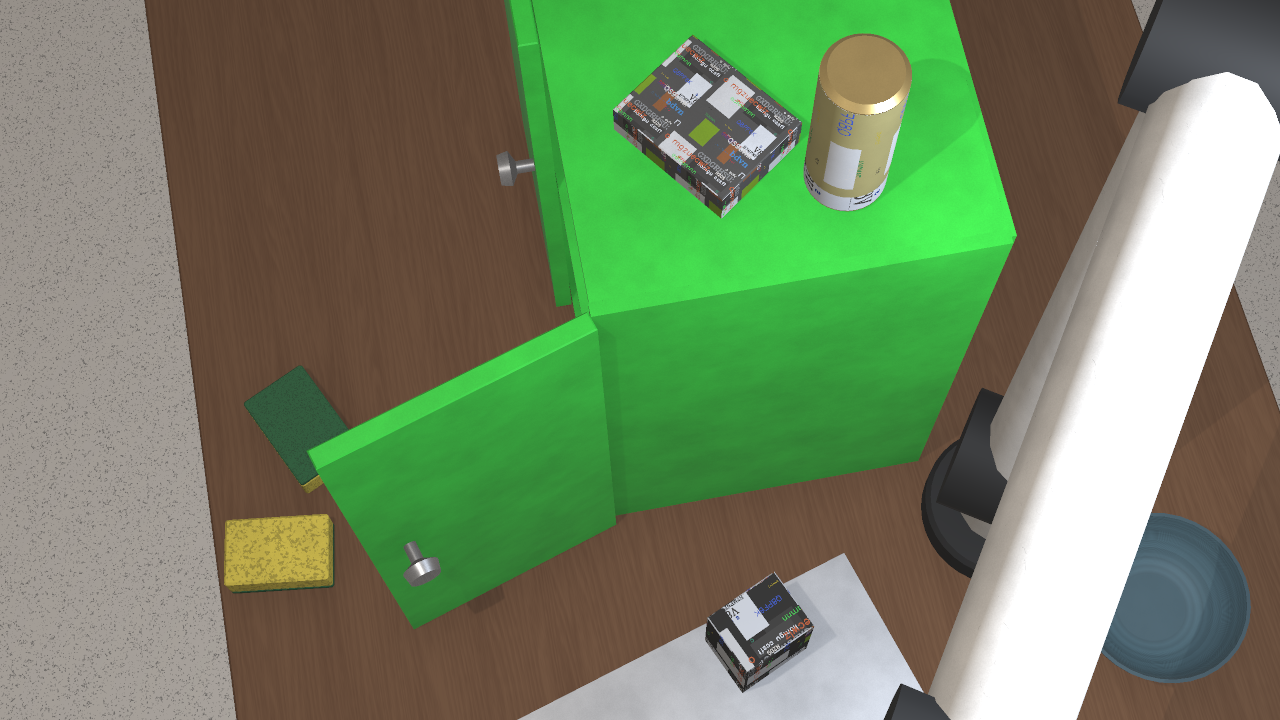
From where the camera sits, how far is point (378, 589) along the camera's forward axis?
4.931ft

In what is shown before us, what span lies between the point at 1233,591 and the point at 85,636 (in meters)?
1.399

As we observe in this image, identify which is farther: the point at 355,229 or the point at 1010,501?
the point at 355,229

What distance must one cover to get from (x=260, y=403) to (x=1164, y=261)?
2.791 ft

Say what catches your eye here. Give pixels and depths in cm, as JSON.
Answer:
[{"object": "can", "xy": [856, 120], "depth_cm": 101.2}]

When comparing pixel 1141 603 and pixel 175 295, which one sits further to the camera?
pixel 175 295

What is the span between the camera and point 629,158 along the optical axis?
1142 mm

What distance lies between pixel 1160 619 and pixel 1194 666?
0.051m

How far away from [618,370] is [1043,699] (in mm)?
405

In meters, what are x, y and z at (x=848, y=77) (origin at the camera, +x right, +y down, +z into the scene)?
(0.119, -0.161, 1.008)

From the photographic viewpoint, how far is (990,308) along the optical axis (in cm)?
158.7

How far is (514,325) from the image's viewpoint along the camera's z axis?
5.208 feet

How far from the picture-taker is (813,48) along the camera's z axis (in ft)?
3.835

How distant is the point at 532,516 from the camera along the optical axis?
4.511 feet

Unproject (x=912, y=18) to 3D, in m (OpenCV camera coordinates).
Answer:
(0.181, -0.226, 1.176)

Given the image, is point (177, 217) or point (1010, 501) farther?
point (177, 217)

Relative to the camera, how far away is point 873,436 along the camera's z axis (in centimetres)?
144.6

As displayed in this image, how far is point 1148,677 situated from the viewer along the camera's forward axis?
4.675 ft
